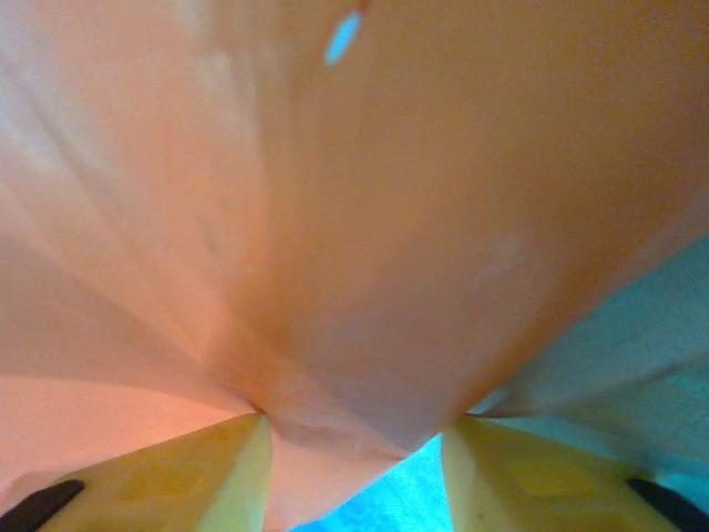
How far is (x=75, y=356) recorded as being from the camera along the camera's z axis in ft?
0.576

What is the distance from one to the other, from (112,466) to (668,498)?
0.268ft

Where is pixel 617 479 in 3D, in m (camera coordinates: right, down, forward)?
(0.039, 0.031, 0.063)

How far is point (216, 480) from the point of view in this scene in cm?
6.4

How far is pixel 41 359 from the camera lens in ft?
0.569

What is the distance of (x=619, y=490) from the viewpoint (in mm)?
61

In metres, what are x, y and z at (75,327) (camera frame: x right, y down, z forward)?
(-0.112, 0.023, 0.173)

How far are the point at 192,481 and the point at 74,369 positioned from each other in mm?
141

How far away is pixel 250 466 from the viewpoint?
0.250ft

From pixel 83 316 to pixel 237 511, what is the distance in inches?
5.50

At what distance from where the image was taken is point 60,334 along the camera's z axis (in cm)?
17.4

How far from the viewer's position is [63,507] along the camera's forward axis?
58mm

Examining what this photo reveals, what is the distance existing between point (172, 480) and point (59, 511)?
0.015 m

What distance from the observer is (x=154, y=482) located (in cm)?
6.7

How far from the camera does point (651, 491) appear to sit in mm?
60

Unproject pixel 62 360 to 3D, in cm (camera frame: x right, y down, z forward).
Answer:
(-11.9, 3.7, 17.5)

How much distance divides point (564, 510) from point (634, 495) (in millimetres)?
11

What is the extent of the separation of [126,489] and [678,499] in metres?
0.077
